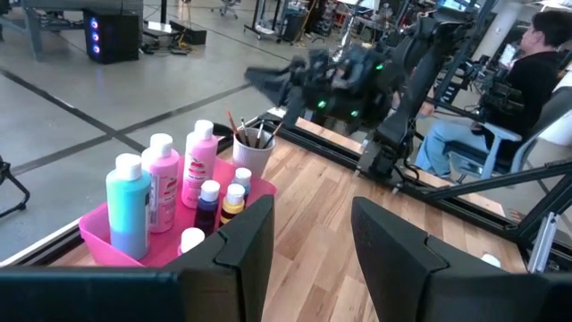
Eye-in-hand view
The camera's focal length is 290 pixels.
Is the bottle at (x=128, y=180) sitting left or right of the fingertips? Left
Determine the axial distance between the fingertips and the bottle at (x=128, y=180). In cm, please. Around 21.5 cm
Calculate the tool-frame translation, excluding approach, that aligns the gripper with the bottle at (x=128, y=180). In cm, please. 19.9 cm to the left and 8.0 cm down
